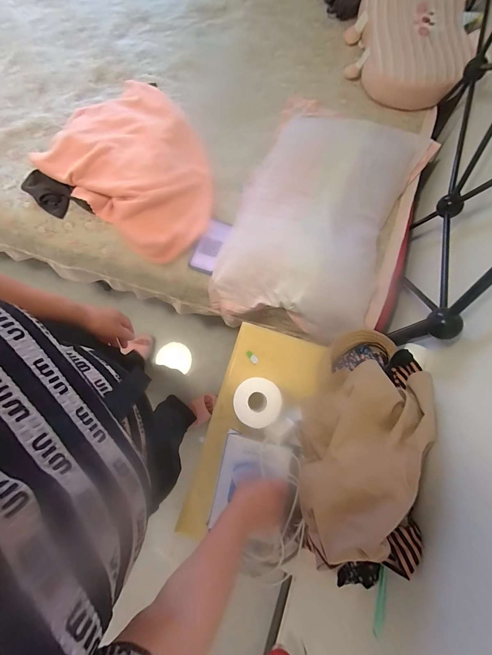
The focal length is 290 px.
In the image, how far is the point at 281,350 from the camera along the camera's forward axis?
69.3cm

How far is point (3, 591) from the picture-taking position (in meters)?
0.148

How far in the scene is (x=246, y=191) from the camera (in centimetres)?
81.5

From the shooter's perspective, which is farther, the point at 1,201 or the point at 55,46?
the point at 55,46

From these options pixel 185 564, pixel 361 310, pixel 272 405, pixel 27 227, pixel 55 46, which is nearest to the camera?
pixel 185 564

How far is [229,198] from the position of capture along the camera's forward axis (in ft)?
2.697

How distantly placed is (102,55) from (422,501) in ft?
5.414

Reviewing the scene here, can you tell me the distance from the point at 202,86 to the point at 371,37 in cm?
53.0

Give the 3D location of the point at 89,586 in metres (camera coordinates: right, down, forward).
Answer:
(-0.097, 0.162, 0.181)

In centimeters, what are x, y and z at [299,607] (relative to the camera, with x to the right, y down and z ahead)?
(16.2, 84.9, 88.0)

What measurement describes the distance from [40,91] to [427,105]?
1210 mm

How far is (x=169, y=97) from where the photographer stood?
0.906m

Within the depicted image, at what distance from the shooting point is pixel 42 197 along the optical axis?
31.94 inches

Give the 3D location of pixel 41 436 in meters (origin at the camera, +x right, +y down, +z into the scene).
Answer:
(-0.145, 0.077, 0.206)

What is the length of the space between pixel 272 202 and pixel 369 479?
0.664m

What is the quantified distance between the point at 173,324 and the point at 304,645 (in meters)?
1.068

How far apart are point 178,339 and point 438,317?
94.6cm

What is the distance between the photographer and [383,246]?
0.774 meters

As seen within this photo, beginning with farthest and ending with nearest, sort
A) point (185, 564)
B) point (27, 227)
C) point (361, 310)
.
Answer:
1. point (27, 227)
2. point (361, 310)
3. point (185, 564)

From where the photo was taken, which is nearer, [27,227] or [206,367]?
[27,227]

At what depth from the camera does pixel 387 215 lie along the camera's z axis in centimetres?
78.0

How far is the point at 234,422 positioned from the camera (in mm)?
666

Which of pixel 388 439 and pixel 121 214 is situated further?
pixel 121 214
